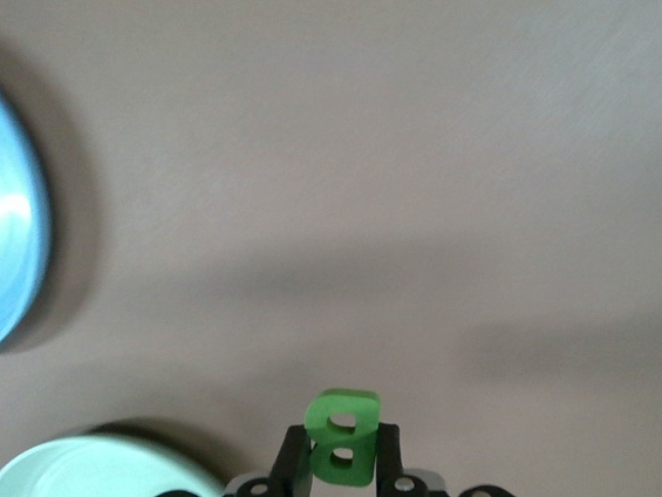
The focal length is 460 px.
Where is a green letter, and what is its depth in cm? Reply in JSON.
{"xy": [343, 437], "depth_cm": 14.7}
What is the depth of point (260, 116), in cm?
23.2
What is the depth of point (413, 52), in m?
0.215
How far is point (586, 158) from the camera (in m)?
0.215
